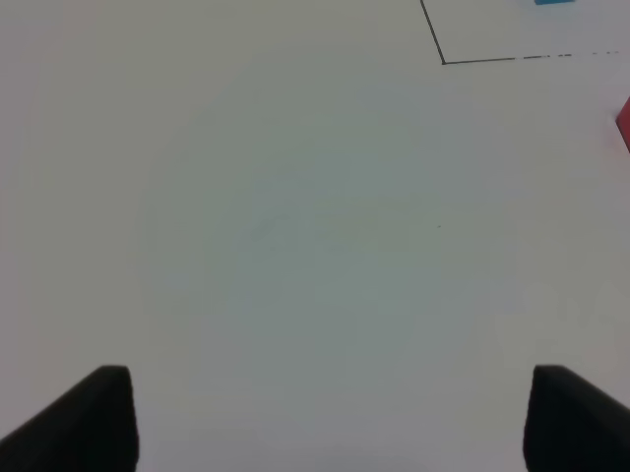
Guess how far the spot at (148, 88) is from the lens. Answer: 47.6 cm
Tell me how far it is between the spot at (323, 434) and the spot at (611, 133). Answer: 32.1 cm
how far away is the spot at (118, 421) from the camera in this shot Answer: 11.6 cm
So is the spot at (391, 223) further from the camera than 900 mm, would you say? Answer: No
